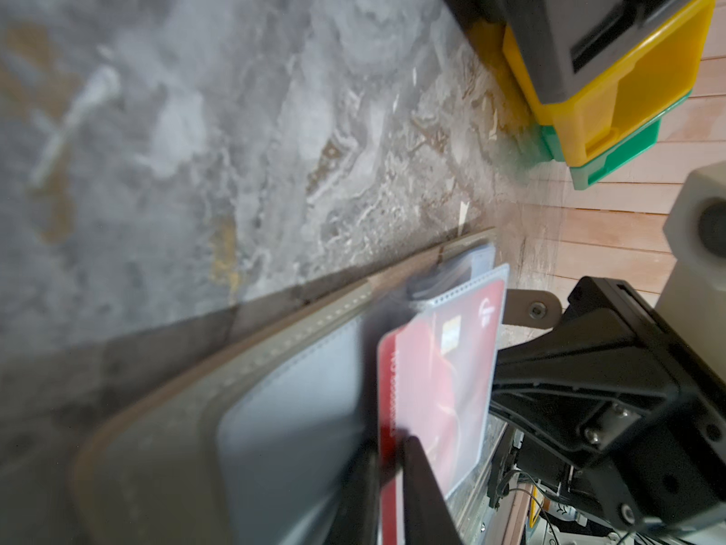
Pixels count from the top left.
Input: how much further does the gripper need to advance to be level with the yellow bin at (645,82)
Measure in centimetres. Just the number.
Output: 14.8
Input: The yellow bin, relative to the gripper: left side or right side?
Output: right
Input: How far above or below the gripper's pointing line is the yellow bin in the wrist camera image, in centimetres? Just the number. Use signs: + is down.
Output: -10.5
